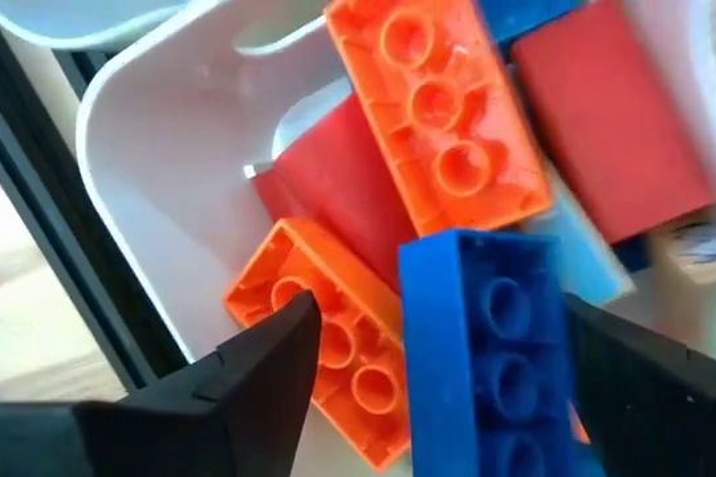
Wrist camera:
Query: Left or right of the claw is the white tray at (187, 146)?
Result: left
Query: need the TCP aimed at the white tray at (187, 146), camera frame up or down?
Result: up
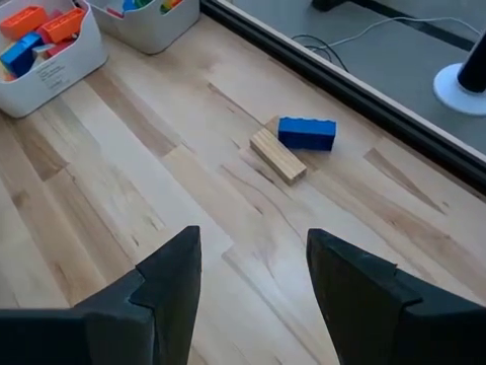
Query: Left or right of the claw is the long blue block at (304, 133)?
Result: right
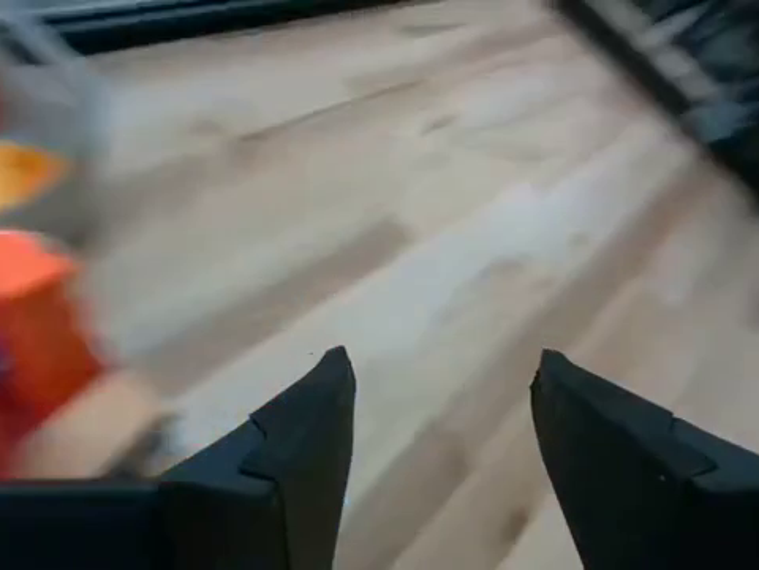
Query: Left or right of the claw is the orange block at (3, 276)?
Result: left
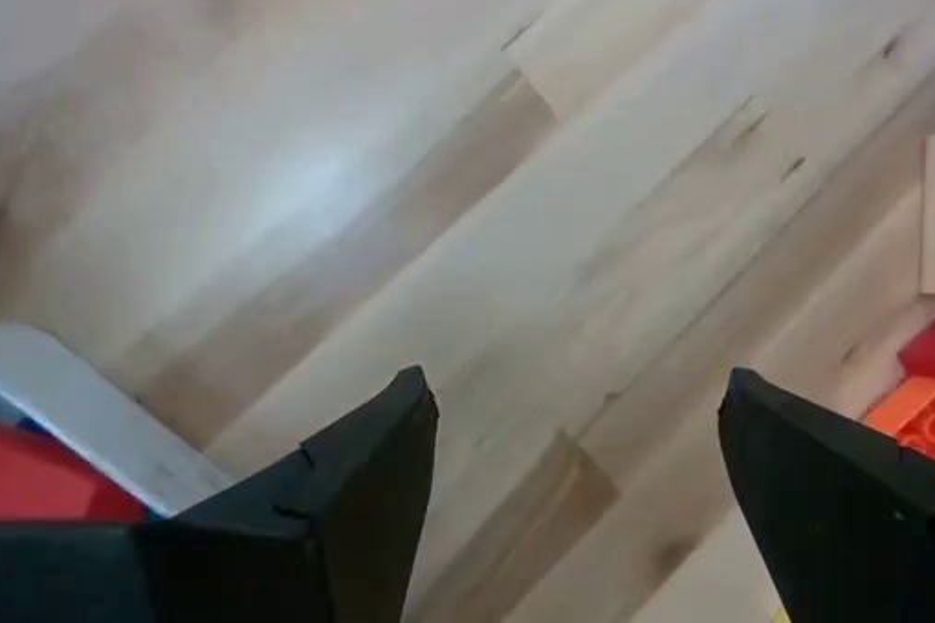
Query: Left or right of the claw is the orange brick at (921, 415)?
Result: right
